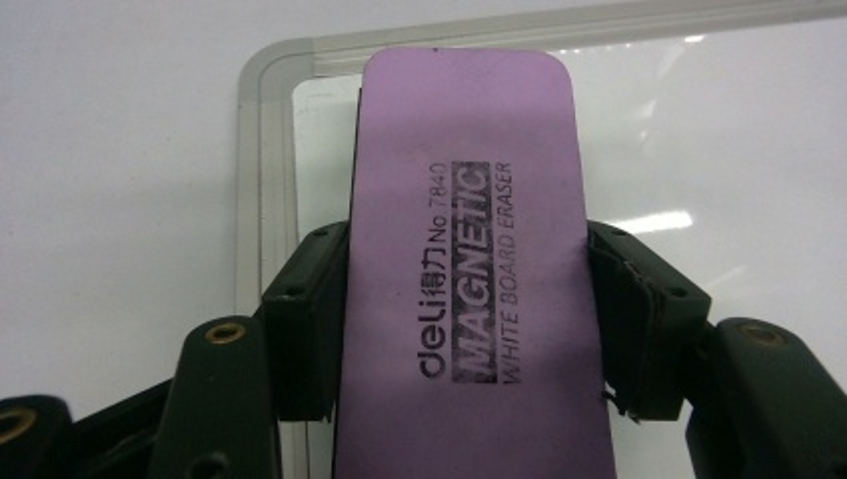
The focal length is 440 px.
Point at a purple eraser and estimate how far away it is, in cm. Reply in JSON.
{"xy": [472, 404], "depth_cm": 7.5}
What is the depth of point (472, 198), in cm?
8.7
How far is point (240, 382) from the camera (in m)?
0.054
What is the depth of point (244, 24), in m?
0.170
